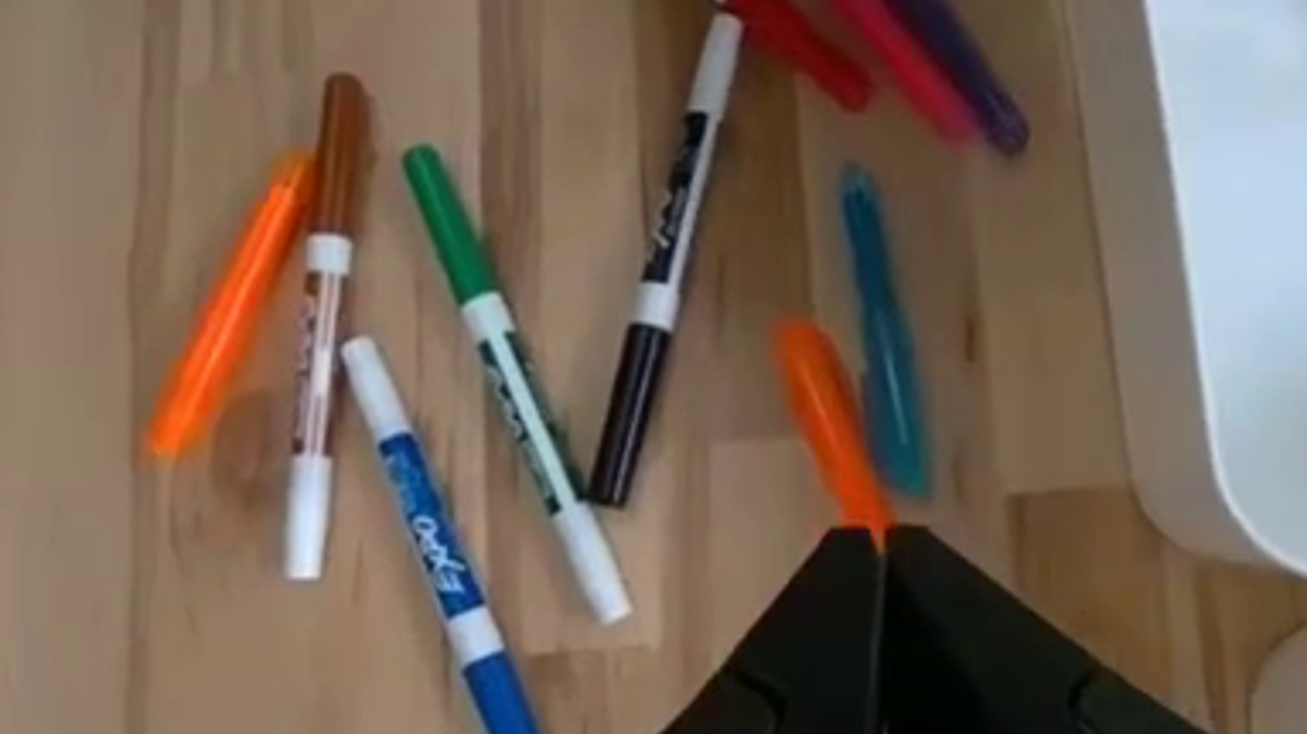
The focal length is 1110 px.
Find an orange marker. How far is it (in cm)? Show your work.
Location: (189, 407)
Opposite edges: (164, 460), (303, 156)
Apparent size = sqrt((303 - 164)^2 + (460 - 156)^2) = 334 px
Actual size: about 8.9 cm
Depth = focal length * actual size / apparent size = 1110 * 8.9 / 334 = 29.6 cm
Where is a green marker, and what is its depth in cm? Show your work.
Location: (469, 271)
Opposite edges: (418, 149), (614, 618)
Apparent size = sqrt((614 - 418)^2 + (618 - 149)^2) = 508 px
Actual size: about 13.5 cm
Depth = focal length * actual size / apparent size = 1110 * 13.5 / 508 = 29.5 cm
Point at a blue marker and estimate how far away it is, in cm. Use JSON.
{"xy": [476, 640], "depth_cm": 26.7}
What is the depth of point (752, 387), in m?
0.287
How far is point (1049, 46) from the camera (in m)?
0.303
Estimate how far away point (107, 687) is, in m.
0.279
